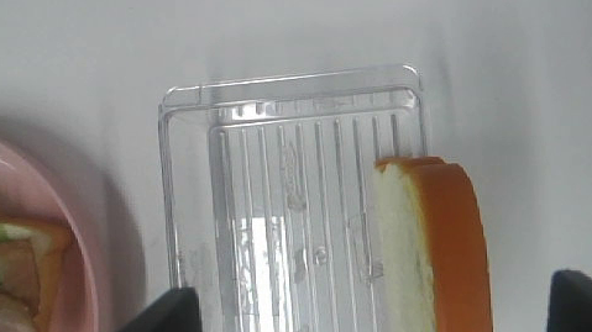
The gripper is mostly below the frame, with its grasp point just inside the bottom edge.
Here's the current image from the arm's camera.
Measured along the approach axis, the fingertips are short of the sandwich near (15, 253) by 19.2cm.
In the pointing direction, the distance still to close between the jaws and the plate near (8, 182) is 23.5cm.
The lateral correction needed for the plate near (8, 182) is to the left.
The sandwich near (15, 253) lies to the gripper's left.
